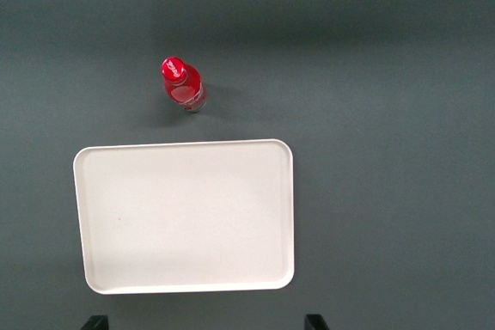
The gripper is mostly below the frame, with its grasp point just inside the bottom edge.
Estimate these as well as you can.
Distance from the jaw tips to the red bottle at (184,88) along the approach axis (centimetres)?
28.5 centimetres.

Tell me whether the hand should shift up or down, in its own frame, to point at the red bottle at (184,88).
Up.

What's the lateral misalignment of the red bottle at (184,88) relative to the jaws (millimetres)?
42 millimetres to the left.

